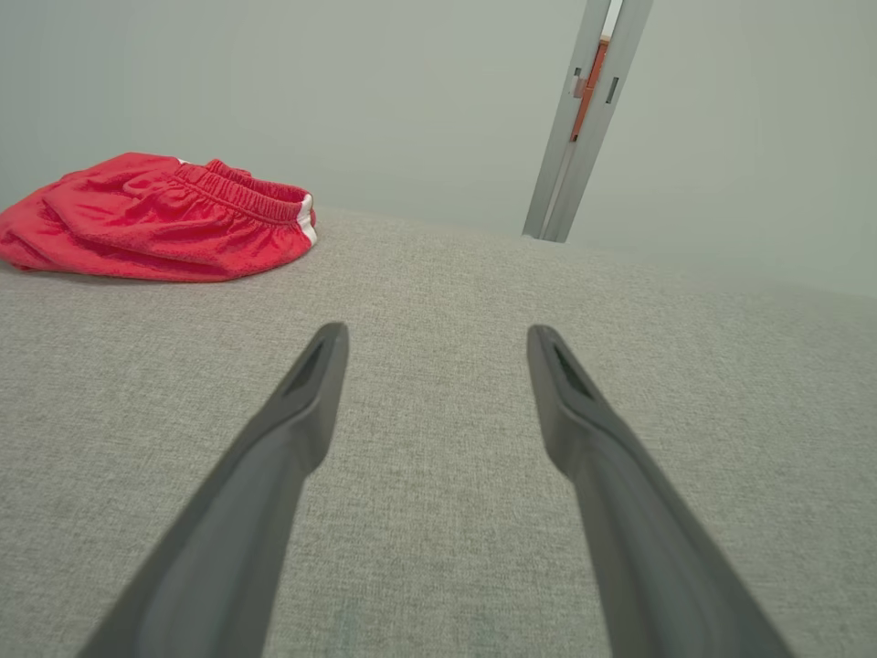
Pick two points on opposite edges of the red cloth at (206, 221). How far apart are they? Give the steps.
Actual size: about 21.4 cm
Edges: (12, 205), (313, 230)
Size in the image = sqrt((313 - 12)^2 + (230 - 205)^2) = 302 px
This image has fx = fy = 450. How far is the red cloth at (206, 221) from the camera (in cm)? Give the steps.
Depth = focal length * actual size / size in the image = 450 * 21.4 / 302 = 31.9 cm
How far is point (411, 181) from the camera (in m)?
0.725
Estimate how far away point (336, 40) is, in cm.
61.6
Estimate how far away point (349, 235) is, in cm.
38.6
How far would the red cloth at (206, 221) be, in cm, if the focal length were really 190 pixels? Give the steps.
Depth = focal length * actual size / size in the image = 190 * 21.4 / 302 = 13.5 cm
